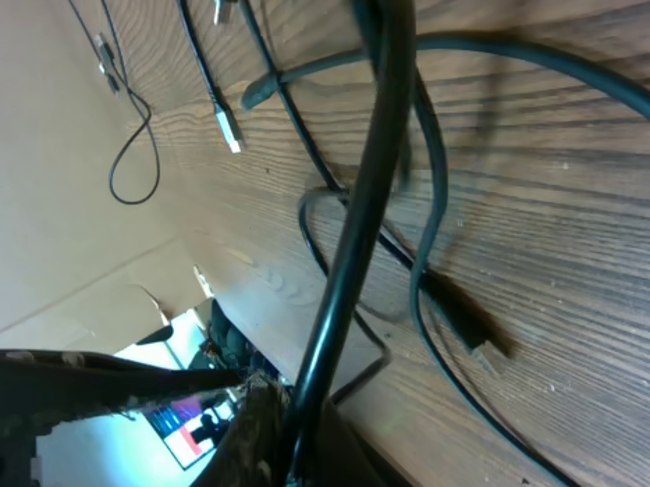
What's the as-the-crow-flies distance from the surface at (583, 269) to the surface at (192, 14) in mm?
244mm

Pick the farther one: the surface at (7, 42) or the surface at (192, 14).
the surface at (7, 42)

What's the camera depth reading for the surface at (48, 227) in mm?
694mm

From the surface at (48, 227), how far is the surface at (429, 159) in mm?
719mm

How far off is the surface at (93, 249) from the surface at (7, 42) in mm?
337mm

